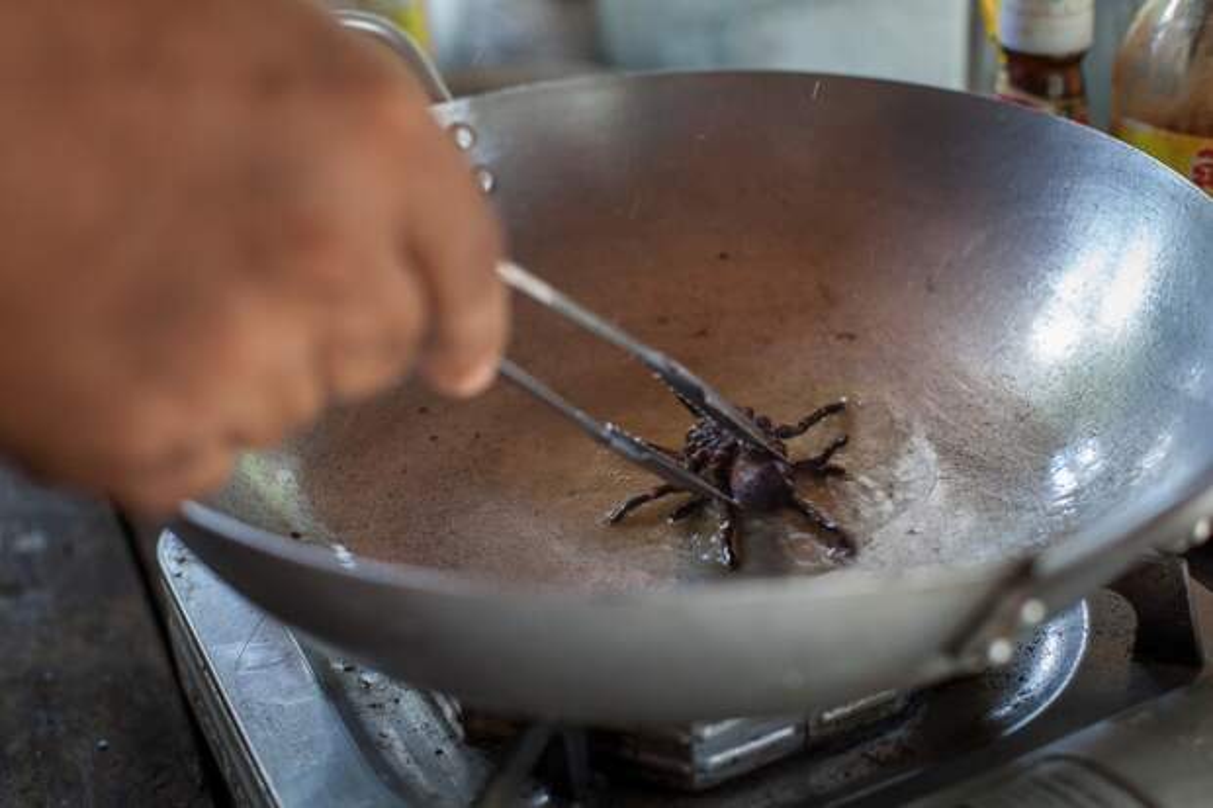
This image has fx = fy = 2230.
Distance of the spider from the lens?
Answer:
The camera is 747 mm from the spider.
